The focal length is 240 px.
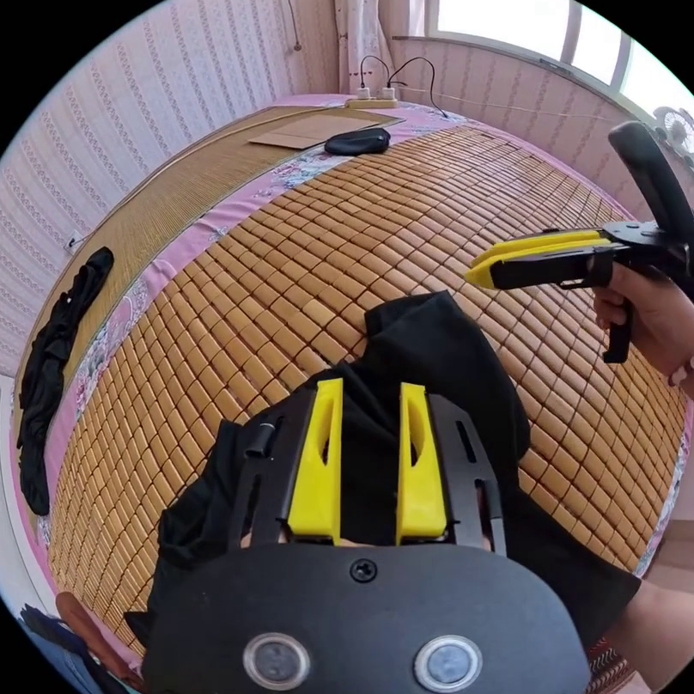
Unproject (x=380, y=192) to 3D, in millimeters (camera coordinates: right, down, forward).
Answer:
(56, -299, 417)

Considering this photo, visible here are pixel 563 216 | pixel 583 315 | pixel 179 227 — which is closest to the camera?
pixel 583 315

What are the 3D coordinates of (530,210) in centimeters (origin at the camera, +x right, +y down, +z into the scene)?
(36.4, -30.0, 37.0)

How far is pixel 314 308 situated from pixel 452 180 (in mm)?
415

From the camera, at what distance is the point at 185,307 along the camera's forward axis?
35.6cm

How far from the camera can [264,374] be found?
0.285 metres

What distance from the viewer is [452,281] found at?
31.0cm

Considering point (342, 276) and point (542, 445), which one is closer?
point (542, 445)

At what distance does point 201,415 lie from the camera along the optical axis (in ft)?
0.907

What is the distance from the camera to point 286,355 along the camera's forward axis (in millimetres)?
294

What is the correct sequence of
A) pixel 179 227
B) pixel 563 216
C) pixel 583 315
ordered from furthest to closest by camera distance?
pixel 179 227 > pixel 563 216 > pixel 583 315

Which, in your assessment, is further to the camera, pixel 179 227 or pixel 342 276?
pixel 179 227

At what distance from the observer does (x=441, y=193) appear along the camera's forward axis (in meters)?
0.398

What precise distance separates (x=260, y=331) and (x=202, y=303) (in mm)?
135

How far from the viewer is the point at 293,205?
1.399ft

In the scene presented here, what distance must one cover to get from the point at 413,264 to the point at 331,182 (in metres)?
0.288

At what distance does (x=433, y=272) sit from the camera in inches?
12.60

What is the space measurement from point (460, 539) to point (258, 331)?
313 millimetres

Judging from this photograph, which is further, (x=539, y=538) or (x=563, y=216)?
(x=563, y=216)

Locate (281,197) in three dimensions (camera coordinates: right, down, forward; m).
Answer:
(-0.141, -0.313, 0.449)

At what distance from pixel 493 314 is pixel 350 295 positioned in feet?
0.626

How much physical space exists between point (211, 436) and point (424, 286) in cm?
33.5

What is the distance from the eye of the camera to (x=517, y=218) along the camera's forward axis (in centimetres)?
36.0
